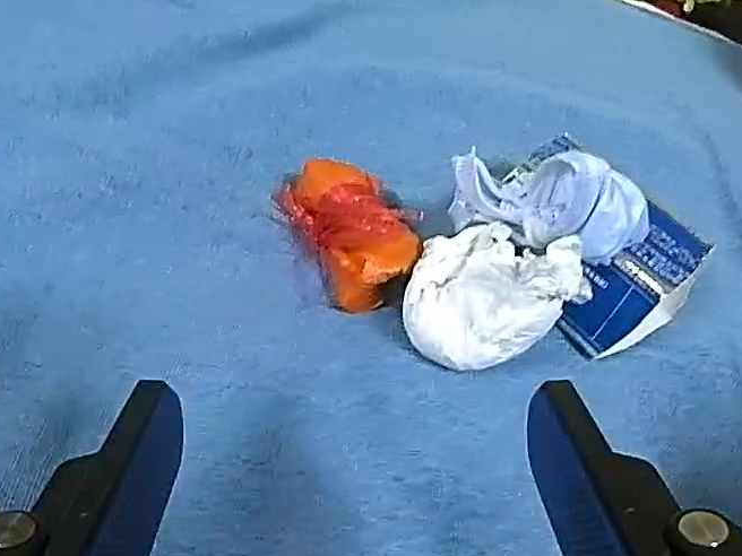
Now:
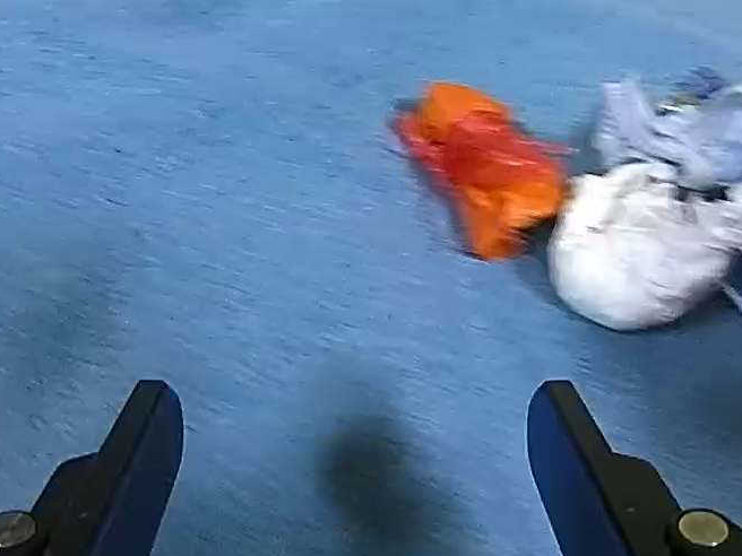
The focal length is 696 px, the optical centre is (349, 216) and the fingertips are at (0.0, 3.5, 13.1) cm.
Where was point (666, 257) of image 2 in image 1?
[499, 306]
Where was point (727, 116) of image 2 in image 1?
[554, 181]
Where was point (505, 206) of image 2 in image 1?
[363, 265]
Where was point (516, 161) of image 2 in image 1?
[370, 226]
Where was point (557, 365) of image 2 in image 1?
[408, 403]
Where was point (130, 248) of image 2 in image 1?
[45, 299]
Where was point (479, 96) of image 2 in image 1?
[349, 170]
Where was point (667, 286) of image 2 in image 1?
[500, 331]
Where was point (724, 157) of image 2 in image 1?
[552, 217]
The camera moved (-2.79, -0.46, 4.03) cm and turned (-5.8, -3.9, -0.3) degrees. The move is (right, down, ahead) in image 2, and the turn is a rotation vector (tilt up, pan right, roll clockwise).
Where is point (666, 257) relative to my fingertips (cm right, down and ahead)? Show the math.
In image 1: (499, 306)
Lens distortion: too large to triangulate
Estimated depth ~ 19.6 cm
Right of the camera ~ 9.6 cm
Down from the camera ~ 1.2 cm
Offset = (right, down, depth) - fingertips = (9.6, 1.2, 19.6) - (0.0, 3.5, 13.1) = (9.6, -2.3, 6.5) cm
Would the fingertips close on that exact spot? no
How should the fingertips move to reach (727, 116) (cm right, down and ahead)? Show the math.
In image 1: (554, 181)
Lens distortion: too large to triangulate
Estimated depth ~ 19.0 cm
Right of the camera ~ 11.6 cm
Down from the camera ~ -3.1 cm
Offset = (right, down, depth) - fingertips = (11.6, -3.1, 19.0) - (0.0, 3.5, 13.1) = (11.6, -6.6, 5.9) cm
Would the fingertips close on that exact spot? no
